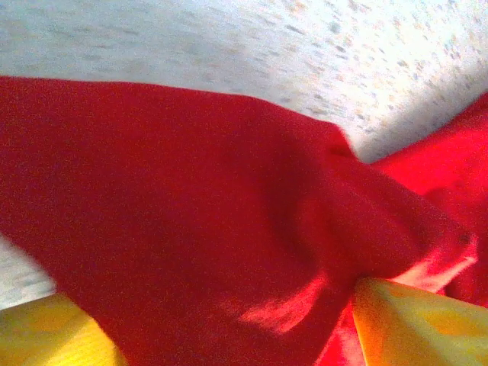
The red cloth seen at [212, 224] left of the gripper? (yes/no)
Yes
